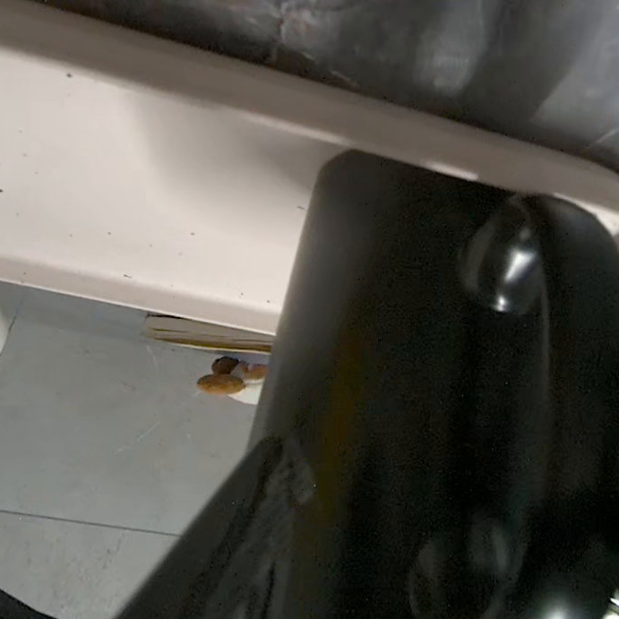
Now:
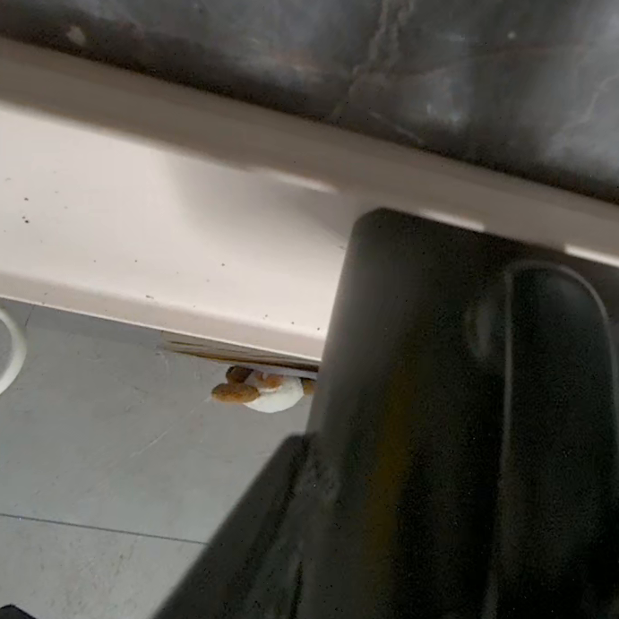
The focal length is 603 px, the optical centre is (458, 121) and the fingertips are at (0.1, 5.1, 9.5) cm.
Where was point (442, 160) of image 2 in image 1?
[380, 103]
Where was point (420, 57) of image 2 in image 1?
out of view
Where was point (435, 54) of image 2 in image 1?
out of view
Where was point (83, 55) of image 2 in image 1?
out of view
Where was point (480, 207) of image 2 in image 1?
[426, 149]
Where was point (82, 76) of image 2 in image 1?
[37, 16]
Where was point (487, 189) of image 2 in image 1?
[429, 130]
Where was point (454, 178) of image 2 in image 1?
[398, 119]
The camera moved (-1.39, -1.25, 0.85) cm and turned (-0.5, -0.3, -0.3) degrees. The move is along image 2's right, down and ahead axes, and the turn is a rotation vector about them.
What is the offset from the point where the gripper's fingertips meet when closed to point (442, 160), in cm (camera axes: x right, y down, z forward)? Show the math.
Same point in image 1: (380, 103)
Lens distortion: small
Corrected for the turn = (380, 103) rotated by (0.5, 0.3, 0.3) degrees = (383, 97)
Disparity in y = 97 - 160 = -63 px
Pixels from centre = 97 - 121 = -24 px
Depth = (focal length * move down - pixels from centre * move ahead) / disparity = (603 * (-1.25) - (-24) * 0.85) / (-63) = (-753.75 - (-20.4)) / (-63) = -733.35 / (-63) = 11.6 cm
Right of the camera = (x - centre x) * depth / focal length = (442 - 458) * 11.6 / 603 = -0.3 cm
Down from the camera = (y - centre y) * depth / focal length = (160 - 121) * 11.6 / 603 = 0.8 cm
Offset = (right, down, depth) - fingertips = (-0.3, 0.8, 11.6) - (0.1, 5.1, 9.5) = (-0.4, -4.3, 2.1) cm
If I closed now, would that point be between the fingertips? no
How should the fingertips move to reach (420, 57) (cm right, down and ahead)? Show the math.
Same point in image 1: out of view, so can't triangulate
Estimated depth ≈ 9.5 cm
Right of the camera = (x - centre x) * depth / focal length = (420 - 458) * 9.5 / 603 = -0.6 cm
Down from the camera = (y - centre y) * depth / focal length = (57 - 121) * 9.5 / 603 = -1.0 cm
Offset = (right, down, depth) - fingertips = (-0.6, -1.0, 9.5) - (0.1, 5.1, 9.5) = (-0.7, -6.1, 0.0) cm
If I closed now, would that point be between the fingertips? no
